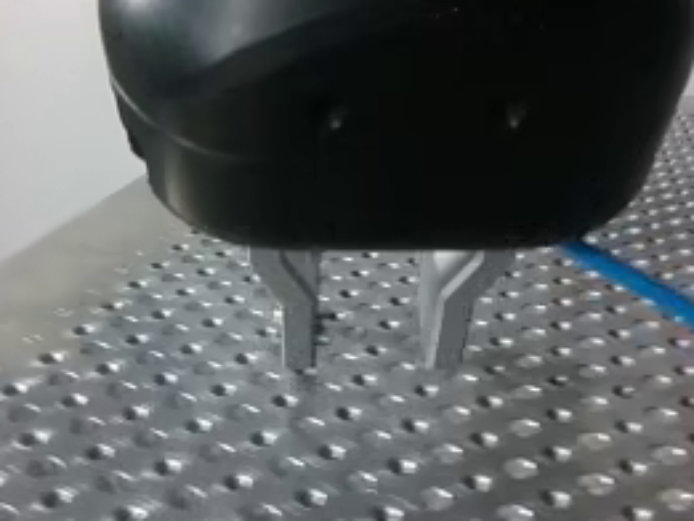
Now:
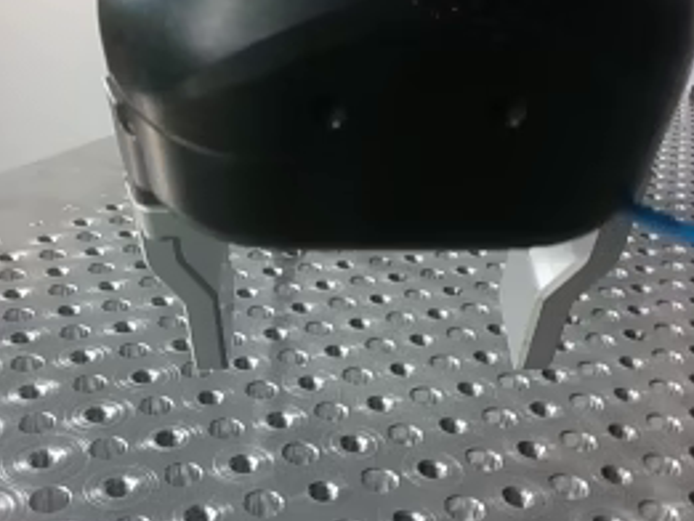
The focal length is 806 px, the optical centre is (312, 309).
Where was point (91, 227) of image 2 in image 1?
[97, 334]
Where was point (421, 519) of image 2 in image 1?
out of view
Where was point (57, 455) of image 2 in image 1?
out of view
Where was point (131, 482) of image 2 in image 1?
out of view
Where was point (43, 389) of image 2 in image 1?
out of view
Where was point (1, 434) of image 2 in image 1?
out of view
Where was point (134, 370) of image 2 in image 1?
out of view
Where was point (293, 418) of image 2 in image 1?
out of view
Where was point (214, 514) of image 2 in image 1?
out of view
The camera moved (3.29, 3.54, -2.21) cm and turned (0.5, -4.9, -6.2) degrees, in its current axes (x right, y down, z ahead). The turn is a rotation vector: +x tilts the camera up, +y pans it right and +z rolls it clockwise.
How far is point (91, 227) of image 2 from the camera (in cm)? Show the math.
Same point in image 1: (97, 334)
Lens distortion: small
Corrected for the turn = (97, 334) rotated by (-0.5, 4.9, 6.2) degrees = (167, 321)
Disparity in y = 321 - 227 = 94 px
Pixels from centre = 321 - 309 = 12 px
Depth = (focal length * move down - pixels from centre * move ahead) / disparity = (806 * 3.54 - 12 * (-2.21)) / 94 = (2853.24 - (-26.52)) / 94 = 2879.76 / 94 = 30.6 cm
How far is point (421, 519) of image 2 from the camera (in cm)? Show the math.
Same point in image 1: out of view, so can't triangulate
Depth by eye: about 17.6 cm
